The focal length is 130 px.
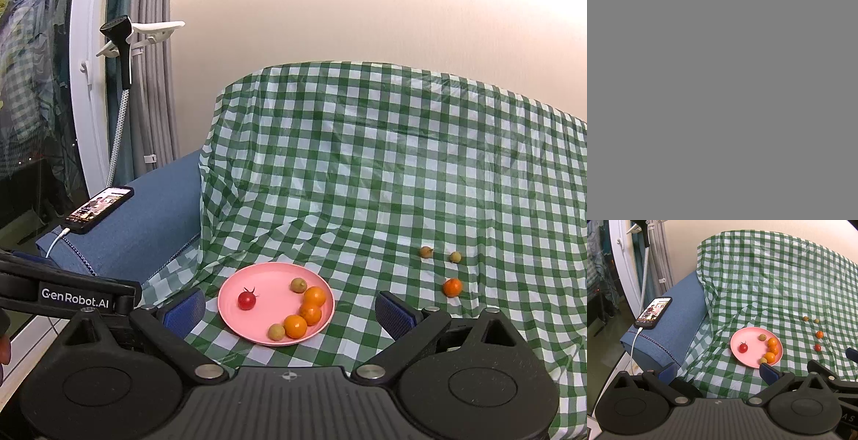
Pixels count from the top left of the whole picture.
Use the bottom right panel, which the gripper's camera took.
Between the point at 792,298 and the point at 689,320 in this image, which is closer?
the point at 689,320

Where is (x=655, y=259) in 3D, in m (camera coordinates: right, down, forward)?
(-0.425, -0.493, 0.655)

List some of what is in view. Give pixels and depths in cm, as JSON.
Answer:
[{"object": "red tomato", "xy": [817, 347], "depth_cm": 41.0}, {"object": "pink plate", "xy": [737, 336], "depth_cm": 48.2}]

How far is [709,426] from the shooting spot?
41 millimetres

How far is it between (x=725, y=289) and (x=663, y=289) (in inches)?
18.99

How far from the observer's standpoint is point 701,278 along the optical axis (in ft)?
1.926

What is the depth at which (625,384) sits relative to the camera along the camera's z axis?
7.1 centimetres

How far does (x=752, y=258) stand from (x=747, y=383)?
651 millimetres

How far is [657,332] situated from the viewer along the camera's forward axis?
1.020 ft

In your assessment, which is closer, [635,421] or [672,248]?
[635,421]

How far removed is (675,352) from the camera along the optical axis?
0.330m

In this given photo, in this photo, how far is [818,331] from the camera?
0.504 m

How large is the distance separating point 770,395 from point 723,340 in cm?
42.0

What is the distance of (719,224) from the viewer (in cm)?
64.7

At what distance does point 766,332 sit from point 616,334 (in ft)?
4.134

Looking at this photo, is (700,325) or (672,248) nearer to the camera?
(700,325)

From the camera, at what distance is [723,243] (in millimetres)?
613

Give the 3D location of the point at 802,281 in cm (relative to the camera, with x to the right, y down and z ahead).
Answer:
(50.5, -31.3, 59.3)
